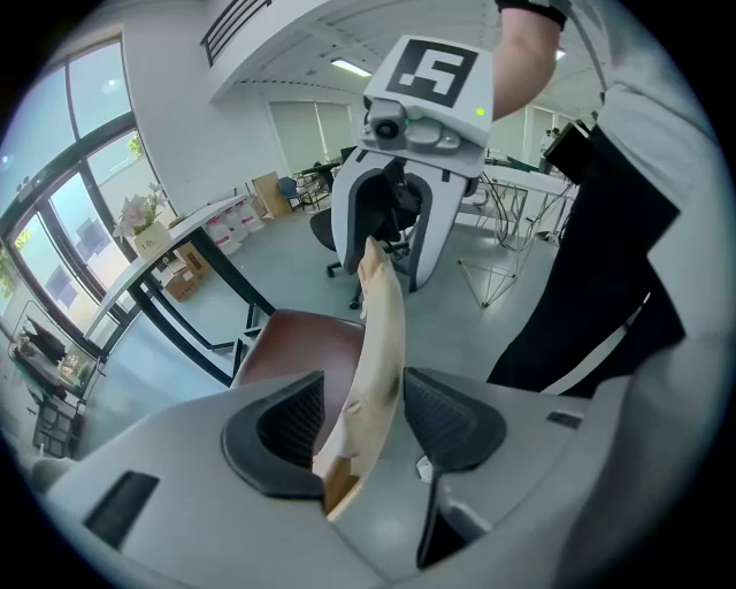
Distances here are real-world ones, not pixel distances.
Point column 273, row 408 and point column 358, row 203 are 15.7 cm apart.
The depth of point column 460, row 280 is 103.9 cm.
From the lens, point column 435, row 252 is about 12.1 cm away.
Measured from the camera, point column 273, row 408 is 6.4 cm away.
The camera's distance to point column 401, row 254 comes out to 125.8 cm.
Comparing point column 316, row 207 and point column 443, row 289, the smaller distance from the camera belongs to point column 443, row 289.
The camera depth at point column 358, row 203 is 14.3 cm.
